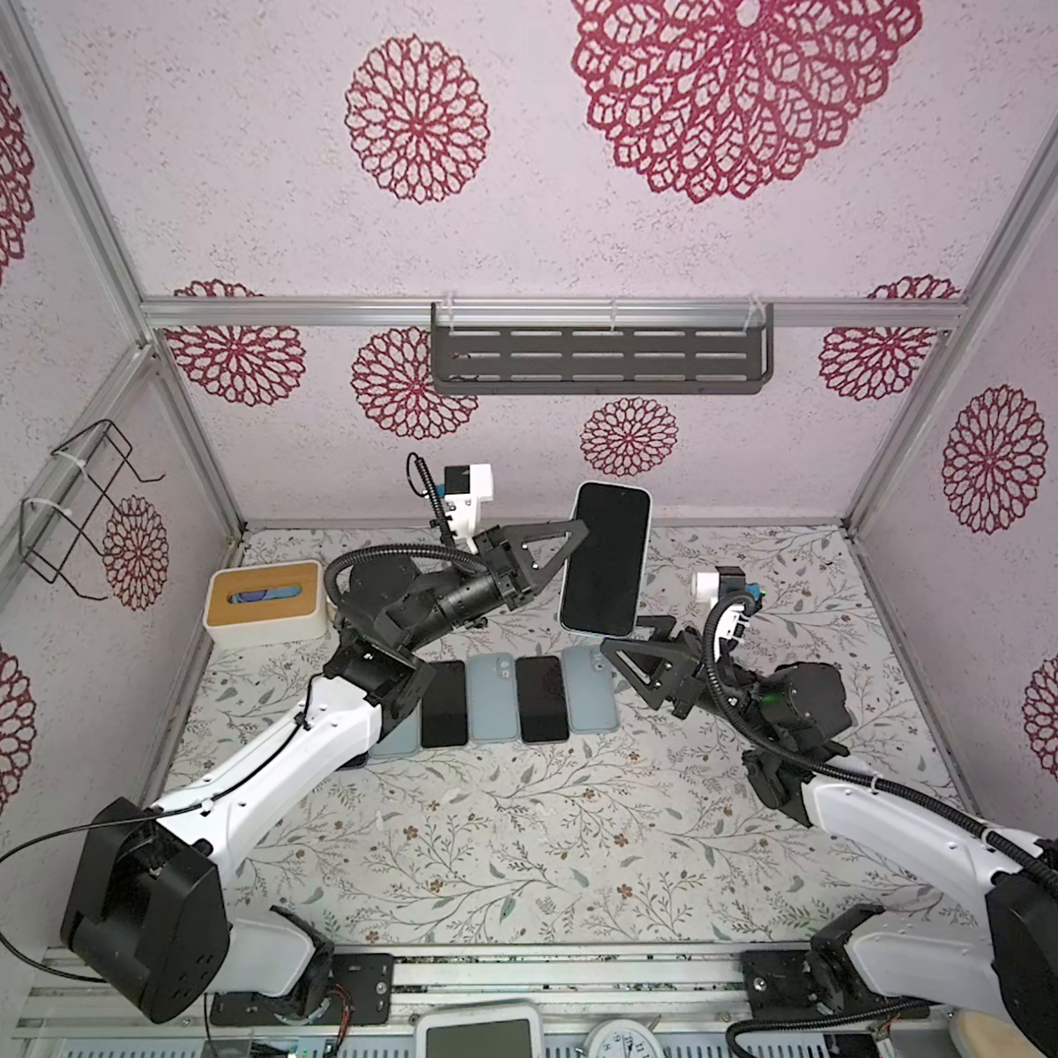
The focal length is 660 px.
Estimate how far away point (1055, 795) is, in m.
0.838
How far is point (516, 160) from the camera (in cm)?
80.6
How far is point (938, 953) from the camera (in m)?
0.547
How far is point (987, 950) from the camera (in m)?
0.506
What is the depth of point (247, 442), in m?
1.127
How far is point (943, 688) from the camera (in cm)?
104.9
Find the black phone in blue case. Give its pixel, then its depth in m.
(543, 711), 0.979 m
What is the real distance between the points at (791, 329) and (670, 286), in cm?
20.5
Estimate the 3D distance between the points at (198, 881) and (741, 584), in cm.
49.7
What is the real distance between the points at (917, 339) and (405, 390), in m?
0.798
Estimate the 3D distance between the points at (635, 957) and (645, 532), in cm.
52.6
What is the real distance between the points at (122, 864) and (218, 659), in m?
0.632
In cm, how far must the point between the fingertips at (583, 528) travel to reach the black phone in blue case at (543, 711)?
42.4
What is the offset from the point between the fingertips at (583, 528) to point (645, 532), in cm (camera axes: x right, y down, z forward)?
5.9, 0.4, -0.4
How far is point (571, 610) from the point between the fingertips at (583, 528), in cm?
8.0
